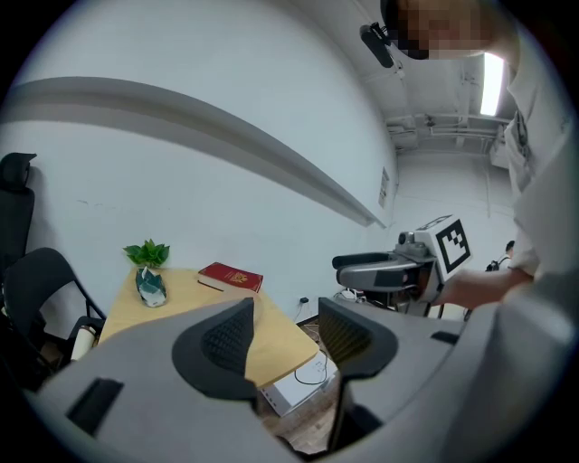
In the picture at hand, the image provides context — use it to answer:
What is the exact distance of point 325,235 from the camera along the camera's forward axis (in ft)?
4.158

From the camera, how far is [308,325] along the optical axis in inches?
57.41

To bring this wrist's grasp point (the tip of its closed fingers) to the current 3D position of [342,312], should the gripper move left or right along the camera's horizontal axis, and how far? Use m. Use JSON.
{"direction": "right", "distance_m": 0.028}

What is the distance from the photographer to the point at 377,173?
1.548 m

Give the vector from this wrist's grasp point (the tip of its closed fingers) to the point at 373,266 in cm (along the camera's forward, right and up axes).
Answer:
(3.8, 9.3, 1.1)

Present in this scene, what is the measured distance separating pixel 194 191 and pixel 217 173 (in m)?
0.147

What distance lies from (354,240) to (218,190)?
1.663 meters

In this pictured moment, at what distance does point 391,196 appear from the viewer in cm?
213.1

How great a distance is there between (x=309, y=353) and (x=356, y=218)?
5.302 ft

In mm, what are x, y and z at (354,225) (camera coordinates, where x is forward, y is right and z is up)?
(1628, 811, 72)

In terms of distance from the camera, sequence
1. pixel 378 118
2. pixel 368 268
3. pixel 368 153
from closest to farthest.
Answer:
pixel 368 268
pixel 368 153
pixel 378 118

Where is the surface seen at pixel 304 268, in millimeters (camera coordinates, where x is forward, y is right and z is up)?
(1180, 128, -328)

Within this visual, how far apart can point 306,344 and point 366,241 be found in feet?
6.693

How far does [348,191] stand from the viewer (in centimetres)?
111.5

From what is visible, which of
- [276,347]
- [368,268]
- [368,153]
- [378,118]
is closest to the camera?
[368,268]

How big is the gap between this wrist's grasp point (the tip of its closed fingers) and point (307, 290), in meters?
1.307

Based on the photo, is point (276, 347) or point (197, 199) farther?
point (197, 199)

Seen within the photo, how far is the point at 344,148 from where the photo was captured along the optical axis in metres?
0.986

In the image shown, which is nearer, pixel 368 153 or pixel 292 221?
pixel 292 221

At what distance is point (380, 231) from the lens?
2.280 meters

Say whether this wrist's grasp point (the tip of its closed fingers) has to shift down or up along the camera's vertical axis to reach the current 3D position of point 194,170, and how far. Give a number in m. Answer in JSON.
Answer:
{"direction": "up", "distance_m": 0.344}

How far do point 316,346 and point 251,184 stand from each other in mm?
811

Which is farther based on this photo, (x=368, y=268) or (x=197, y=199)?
(x=197, y=199)

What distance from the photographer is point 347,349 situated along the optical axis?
69 mm

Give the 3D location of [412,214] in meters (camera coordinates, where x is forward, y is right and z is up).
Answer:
(2.007, 2.245, 0.305)

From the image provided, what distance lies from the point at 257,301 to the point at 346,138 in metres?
1.311

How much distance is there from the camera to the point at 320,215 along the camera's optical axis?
116.8 centimetres
